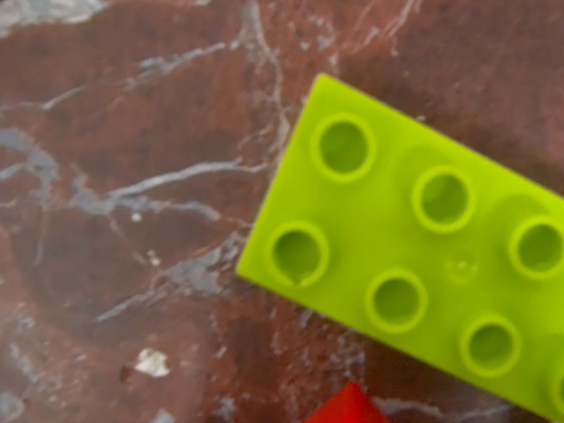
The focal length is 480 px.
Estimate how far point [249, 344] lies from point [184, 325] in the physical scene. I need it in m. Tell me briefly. Just about 0.013 m.
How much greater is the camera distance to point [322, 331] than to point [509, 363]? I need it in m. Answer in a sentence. I'd say 0.028 m.
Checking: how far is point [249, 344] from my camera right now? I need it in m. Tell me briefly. Approximately 0.099 m.
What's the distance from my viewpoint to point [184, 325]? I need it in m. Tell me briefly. Somewhere near 0.101 m.
